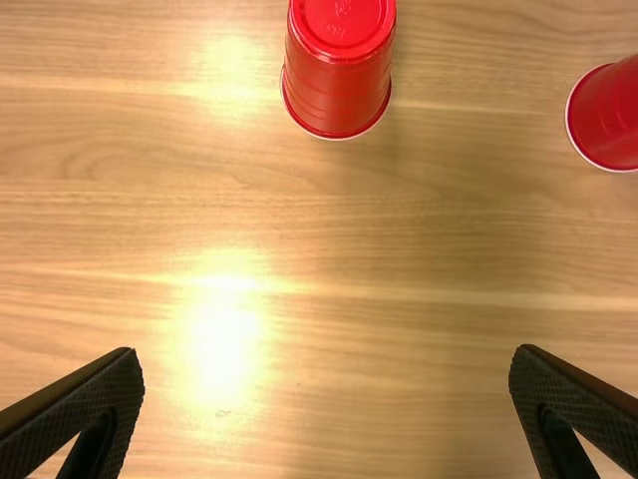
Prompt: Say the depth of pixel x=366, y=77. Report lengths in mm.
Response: 245 millimetres

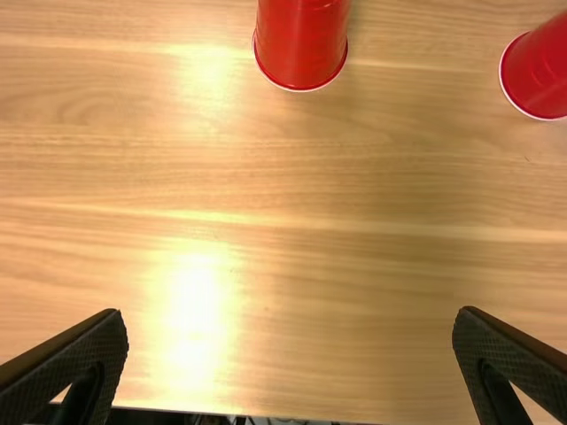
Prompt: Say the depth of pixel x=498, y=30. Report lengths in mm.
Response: 348 millimetres

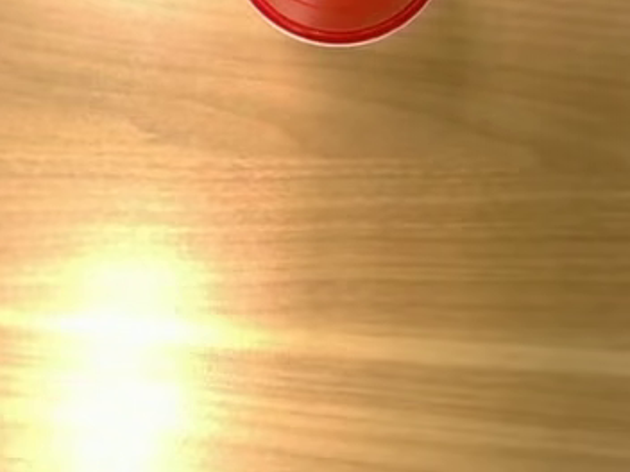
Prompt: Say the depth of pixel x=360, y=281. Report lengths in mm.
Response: 305 millimetres

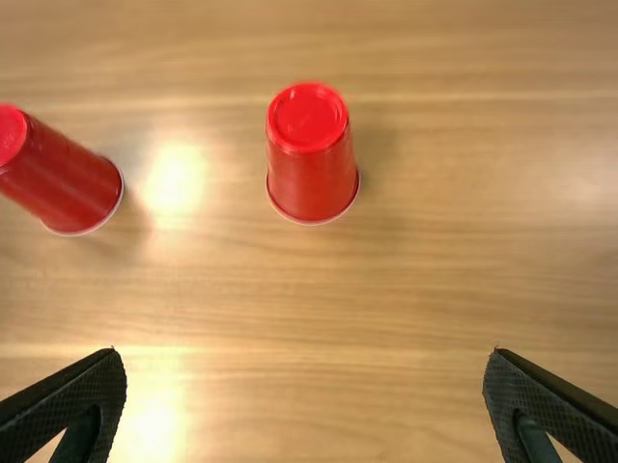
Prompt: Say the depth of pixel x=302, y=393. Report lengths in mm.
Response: 332 millimetres

